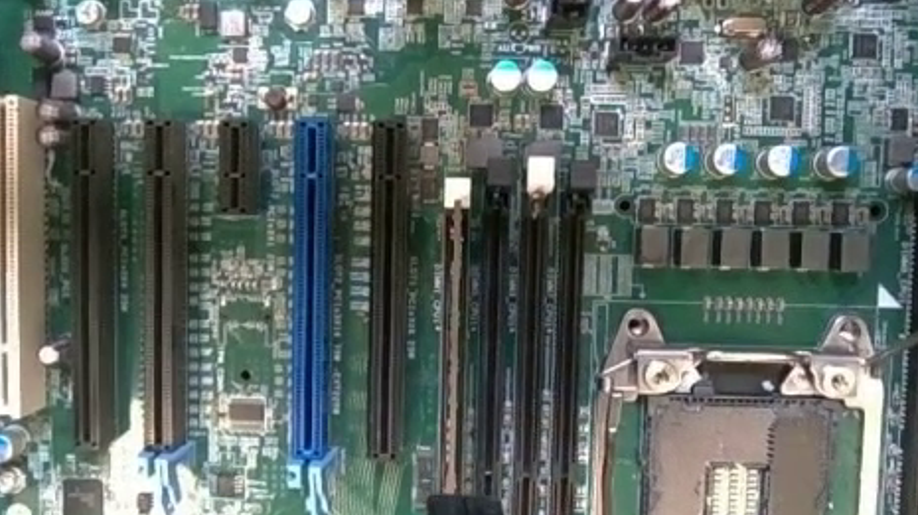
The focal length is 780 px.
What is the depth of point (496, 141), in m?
0.207
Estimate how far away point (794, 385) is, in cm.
20.6
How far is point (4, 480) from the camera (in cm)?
22.1
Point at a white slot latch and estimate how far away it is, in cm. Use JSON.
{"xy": [457, 190], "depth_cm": 19.7}
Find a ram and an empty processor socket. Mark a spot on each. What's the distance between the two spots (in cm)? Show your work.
Ram: pixel (457, 354), depth ≈ 21.0 cm
Empty processor socket: pixel (743, 490), depth ≈ 20.9 cm
Difference in the image plane ≈ 8.6 cm
Depth difference = 21.0 - 20.9 = 0.1 cm
Distance = sqrt(difference in the image plane^2 + depth difference^2) = sqrt(8.6^2 + 0.1^2) = 8.6 cm
